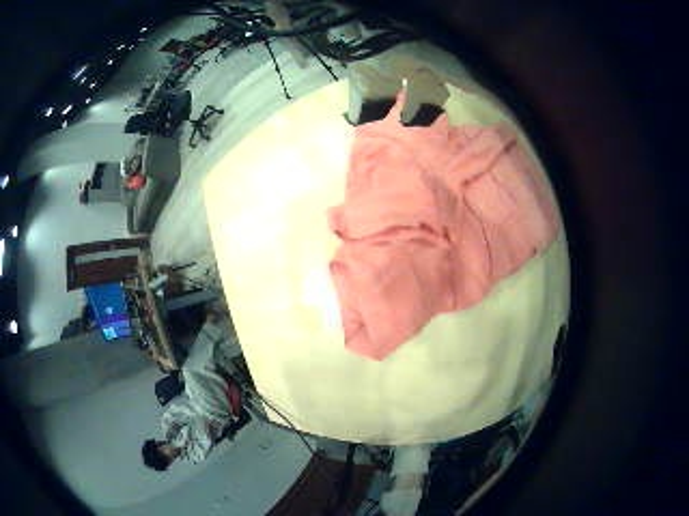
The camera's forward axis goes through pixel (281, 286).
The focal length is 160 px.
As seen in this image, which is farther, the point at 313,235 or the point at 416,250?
the point at 313,235

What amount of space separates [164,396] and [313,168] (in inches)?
84.50

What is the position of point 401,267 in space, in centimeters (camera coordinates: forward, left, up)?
(13.4, -11.7, 1.8)

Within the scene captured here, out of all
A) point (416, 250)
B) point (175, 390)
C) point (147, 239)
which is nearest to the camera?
point (416, 250)

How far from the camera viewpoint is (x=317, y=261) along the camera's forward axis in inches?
9.91

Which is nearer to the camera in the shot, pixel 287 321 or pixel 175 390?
pixel 287 321

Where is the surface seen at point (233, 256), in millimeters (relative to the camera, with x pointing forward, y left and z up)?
(363, 111, 68)

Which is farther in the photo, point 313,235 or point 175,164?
point 175,164

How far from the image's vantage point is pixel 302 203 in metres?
0.25

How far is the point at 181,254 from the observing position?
7.166ft

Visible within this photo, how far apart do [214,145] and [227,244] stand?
2.04 meters

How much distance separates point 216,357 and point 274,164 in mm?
1135

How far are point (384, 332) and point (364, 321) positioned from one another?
0.02 metres

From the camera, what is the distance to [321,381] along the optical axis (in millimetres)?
288

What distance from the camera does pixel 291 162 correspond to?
0.788 feet

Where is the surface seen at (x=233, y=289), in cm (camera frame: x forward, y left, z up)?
(38.2, 11.7, -0.8)

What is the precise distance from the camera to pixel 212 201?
378mm

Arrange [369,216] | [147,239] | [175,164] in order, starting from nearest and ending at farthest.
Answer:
[369,216]
[175,164]
[147,239]

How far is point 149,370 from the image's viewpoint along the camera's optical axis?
157.5 centimetres

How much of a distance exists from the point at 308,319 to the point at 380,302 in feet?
0.48

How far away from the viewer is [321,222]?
9.25 inches

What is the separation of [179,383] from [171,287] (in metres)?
1.38

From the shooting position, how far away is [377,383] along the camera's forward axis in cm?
22.4
